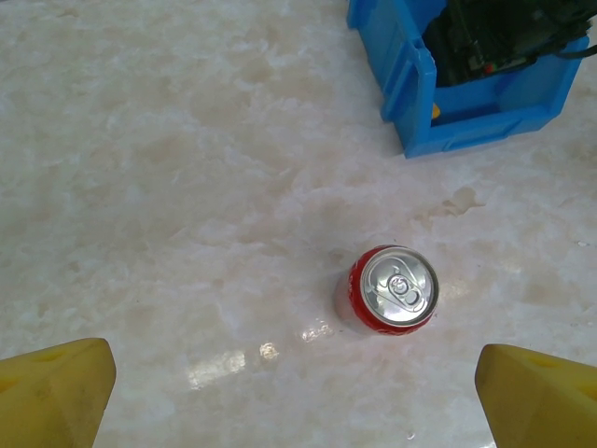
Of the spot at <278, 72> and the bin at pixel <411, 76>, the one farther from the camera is the spot at <278, 72>.
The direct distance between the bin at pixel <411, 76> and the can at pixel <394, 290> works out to 205 mm.
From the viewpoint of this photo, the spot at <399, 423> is 329 mm away.
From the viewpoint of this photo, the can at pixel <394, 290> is 248 mm away.
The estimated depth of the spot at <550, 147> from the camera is 411 mm.
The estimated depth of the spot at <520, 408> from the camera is 79 mm.
